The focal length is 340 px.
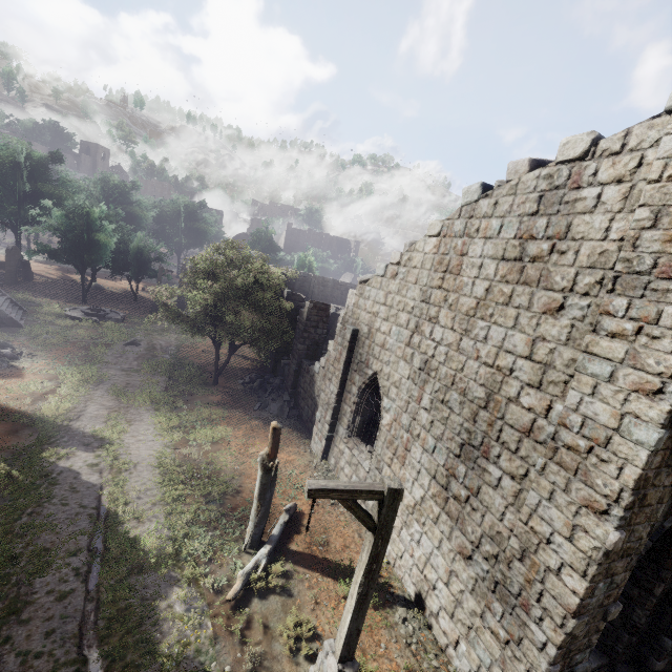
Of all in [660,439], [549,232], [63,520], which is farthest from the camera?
[63,520]

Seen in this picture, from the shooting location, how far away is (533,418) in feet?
21.6

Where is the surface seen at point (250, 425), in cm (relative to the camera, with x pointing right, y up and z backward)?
(-409, -429, -1605)

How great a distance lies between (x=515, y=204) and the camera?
7.44 m

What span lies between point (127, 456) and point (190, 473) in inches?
91.2

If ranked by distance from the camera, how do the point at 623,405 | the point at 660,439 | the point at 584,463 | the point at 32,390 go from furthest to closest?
the point at 32,390 > the point at 584,463 > the point at 623,405 > the point at 660,439

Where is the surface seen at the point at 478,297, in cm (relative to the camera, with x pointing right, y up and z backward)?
(345, 93, -814)

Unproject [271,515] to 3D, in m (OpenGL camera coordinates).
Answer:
(-2.06, -5.72, -10.73)

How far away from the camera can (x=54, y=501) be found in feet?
31.0

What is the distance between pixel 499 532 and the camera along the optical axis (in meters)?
6.91

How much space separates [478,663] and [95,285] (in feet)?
148

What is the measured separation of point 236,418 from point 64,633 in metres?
10.1

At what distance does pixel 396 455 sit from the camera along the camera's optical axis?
10320mm

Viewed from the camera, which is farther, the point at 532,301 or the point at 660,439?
the point at 532,301

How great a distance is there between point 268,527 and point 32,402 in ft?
38.8

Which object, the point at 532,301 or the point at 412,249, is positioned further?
the point at 412,249

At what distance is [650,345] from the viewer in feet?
15.8

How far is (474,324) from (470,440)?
2.74 meters

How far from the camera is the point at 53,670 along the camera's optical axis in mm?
5969

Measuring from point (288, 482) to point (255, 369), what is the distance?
12890mm

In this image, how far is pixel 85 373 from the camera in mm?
17031

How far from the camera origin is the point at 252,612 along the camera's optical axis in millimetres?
7672
